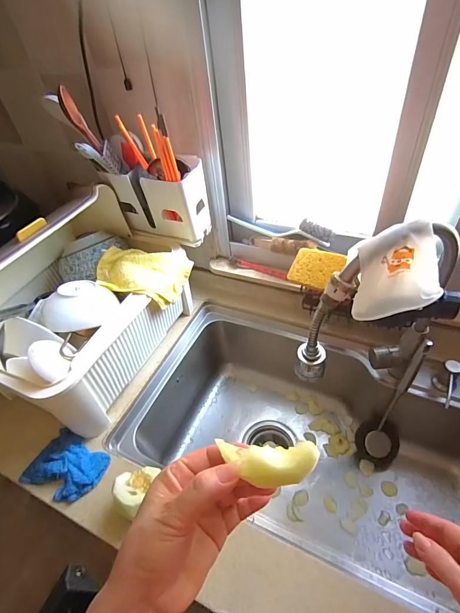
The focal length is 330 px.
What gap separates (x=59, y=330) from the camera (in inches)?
23.35

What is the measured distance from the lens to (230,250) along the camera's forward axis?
83.6cm

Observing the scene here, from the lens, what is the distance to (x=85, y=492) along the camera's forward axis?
558 millimetres

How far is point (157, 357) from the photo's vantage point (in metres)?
0.75

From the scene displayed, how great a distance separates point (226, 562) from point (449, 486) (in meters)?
0.55

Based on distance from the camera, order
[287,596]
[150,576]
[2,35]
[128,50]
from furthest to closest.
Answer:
[2,35] > [128,50] > [287,596] > [150,576]

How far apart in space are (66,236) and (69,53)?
0.37 metres

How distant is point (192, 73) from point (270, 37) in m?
0.14

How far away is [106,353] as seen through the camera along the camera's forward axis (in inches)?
23.17

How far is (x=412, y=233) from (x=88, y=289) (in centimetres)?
54.4

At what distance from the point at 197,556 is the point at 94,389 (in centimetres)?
40.6

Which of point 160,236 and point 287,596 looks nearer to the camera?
point 287,596

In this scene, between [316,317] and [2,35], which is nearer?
[316,317]

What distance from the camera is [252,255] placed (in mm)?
813

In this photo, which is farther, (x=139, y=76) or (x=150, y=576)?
(x=139, y=76)

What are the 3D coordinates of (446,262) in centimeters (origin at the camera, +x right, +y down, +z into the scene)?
(32.4, -6.6, 49.4)

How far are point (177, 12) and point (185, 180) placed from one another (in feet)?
0.82

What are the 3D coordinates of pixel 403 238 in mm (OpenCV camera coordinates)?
(213, -83, 406)

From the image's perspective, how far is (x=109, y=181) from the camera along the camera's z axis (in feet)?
2.27

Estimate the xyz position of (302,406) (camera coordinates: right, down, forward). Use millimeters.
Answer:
(195, 271, 893)

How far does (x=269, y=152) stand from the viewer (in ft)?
2.23

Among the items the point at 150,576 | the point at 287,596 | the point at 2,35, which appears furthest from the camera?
the point at 2,35

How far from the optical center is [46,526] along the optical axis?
1.43 m
